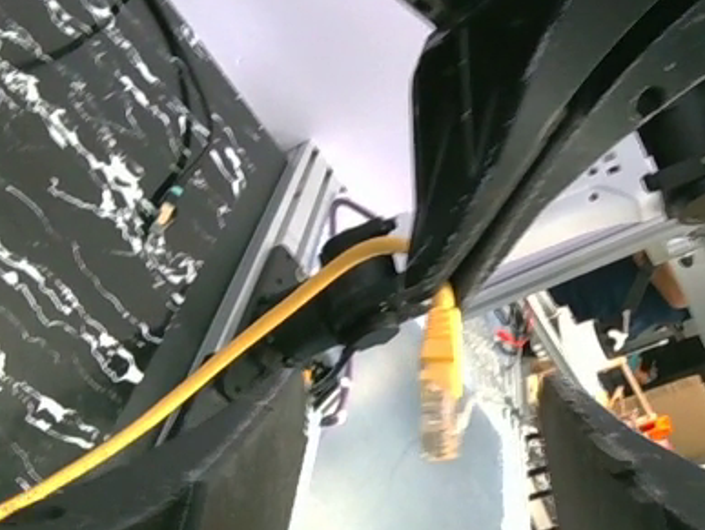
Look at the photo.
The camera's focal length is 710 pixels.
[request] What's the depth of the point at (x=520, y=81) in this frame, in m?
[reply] roughly 0.182 m
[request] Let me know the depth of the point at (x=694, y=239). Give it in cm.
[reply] roughly 108.7 cm
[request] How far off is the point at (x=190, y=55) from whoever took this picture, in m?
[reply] roughly 0.717 m
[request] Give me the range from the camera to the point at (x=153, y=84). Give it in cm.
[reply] roughly 64.5 cm
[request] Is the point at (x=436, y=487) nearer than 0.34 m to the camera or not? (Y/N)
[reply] N
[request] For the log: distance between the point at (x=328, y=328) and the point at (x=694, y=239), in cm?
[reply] roughly 77.1 cm
